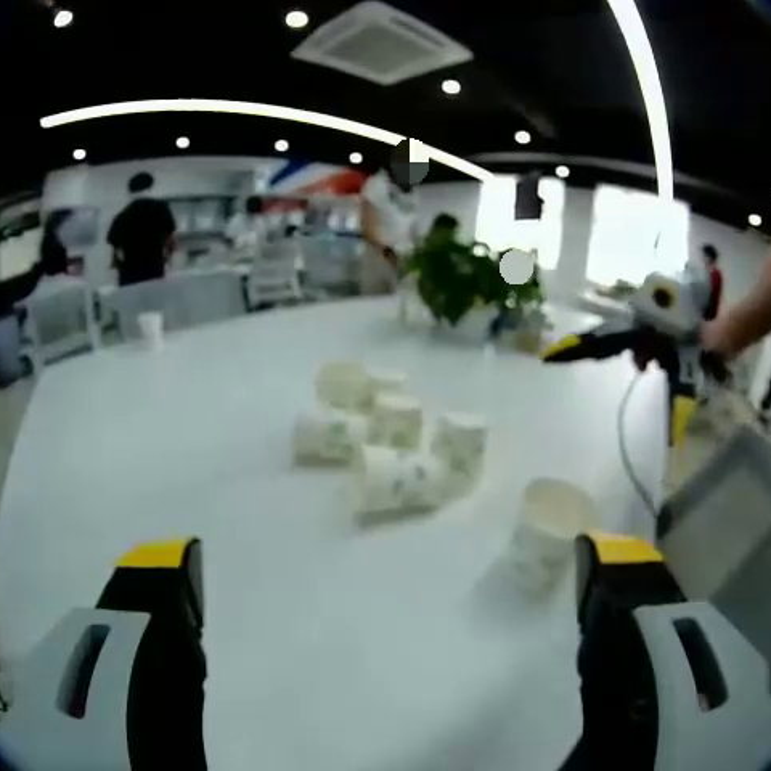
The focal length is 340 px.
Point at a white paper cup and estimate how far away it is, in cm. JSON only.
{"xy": [330, 434], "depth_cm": 38.8}
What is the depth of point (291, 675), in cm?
17.4
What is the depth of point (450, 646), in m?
0.204
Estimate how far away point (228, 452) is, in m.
0.411
